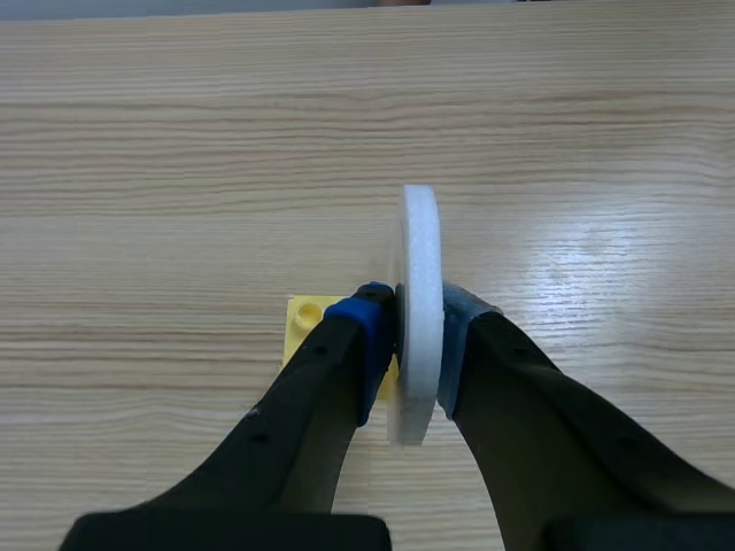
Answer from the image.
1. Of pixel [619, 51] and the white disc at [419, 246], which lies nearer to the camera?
The white disc at [419, 246].
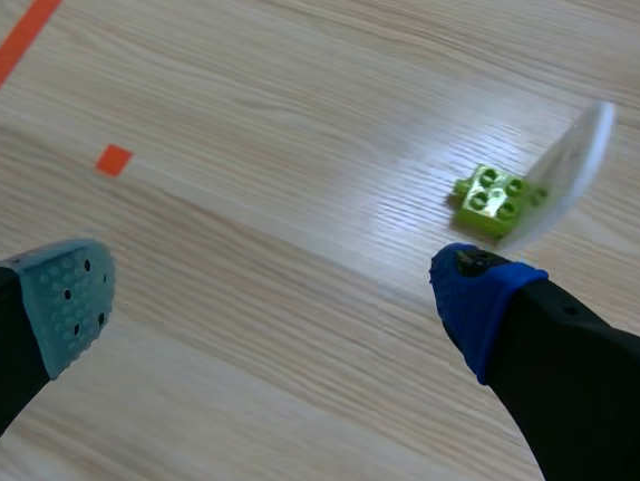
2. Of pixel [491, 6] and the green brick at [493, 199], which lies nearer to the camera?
The green brick at [493, 199].
